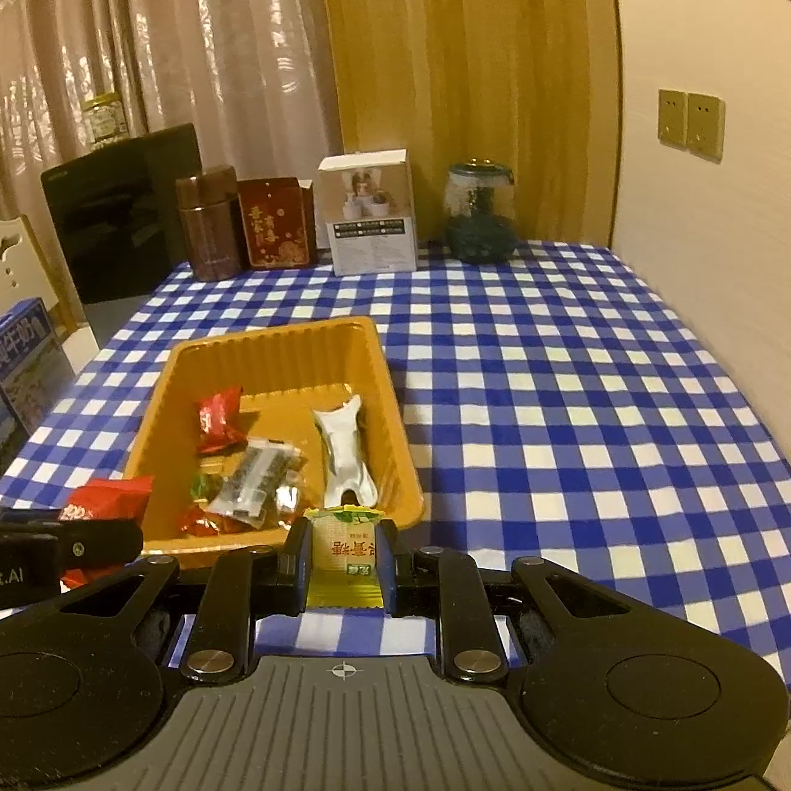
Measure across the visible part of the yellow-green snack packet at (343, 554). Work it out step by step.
Actual span ≈ 3.1 cm
Edge pixels: (343, 505), (344, 607)
Span in pixels = √((344 − 343)² + (607 − 505)²) = 102 px
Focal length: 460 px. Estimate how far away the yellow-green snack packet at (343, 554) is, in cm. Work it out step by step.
Distance from the camera = focal length × actual span / span in pixels = 460 × 3.1 / 102 = 14.0 cm
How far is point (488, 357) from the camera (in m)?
0.497
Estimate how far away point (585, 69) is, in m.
0.524
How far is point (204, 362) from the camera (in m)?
0.470
